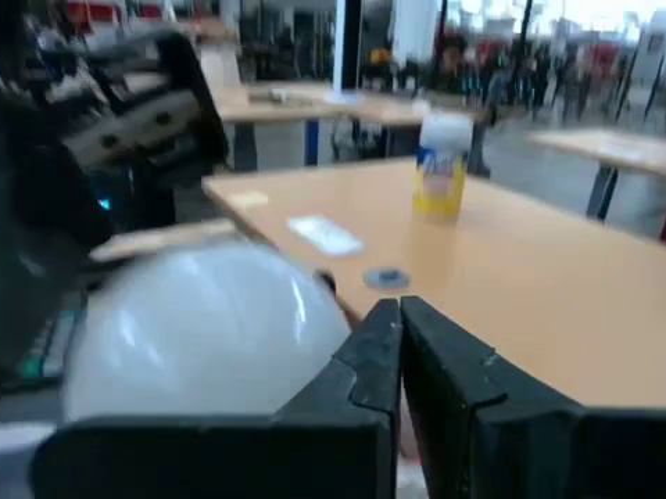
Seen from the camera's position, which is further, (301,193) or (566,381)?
(301,193)

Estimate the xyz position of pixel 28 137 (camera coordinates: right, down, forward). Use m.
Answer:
(-0.089, -0.033, 0.135)

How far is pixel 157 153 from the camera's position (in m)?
0.186

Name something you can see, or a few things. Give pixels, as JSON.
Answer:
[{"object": "bulb", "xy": [207, 348]}]

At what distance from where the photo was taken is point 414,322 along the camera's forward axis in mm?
88

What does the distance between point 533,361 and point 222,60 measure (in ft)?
8.382

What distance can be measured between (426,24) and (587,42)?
2.143m

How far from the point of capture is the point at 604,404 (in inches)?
18.62

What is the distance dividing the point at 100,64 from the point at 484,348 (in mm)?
159

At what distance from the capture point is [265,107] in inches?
80.62

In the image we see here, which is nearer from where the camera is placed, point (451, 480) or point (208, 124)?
point (451, 480)

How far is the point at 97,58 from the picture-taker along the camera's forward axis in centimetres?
15.8

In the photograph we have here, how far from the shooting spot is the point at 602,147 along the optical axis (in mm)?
2019

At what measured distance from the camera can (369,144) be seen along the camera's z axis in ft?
11.387

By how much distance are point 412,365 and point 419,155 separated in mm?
900

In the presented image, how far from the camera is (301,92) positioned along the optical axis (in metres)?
2.964

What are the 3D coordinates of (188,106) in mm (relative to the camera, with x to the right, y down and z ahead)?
(-55, -55, 175)

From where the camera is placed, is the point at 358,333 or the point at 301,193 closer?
the point at 358,333
